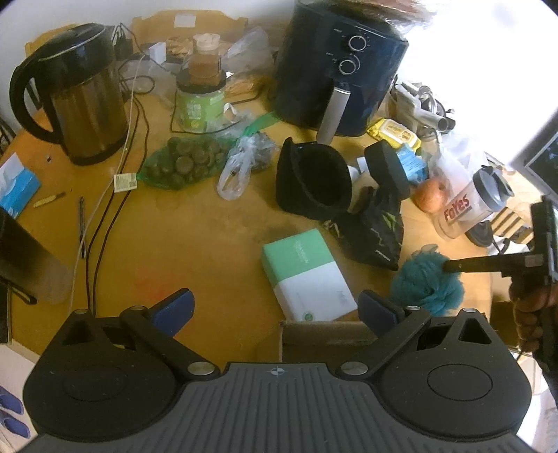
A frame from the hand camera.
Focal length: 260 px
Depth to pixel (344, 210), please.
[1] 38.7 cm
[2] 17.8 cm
[1] 38.7 cm
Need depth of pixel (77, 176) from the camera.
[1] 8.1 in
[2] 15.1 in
[2] 15.1 in
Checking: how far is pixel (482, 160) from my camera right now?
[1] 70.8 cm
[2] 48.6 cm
[2] 48.6 cm
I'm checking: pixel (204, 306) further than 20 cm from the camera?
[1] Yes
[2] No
[1] Yes
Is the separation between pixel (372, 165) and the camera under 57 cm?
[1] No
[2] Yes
[2] Yes
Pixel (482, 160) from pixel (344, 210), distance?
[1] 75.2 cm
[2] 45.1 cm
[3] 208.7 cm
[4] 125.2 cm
[2] 45.1 cm
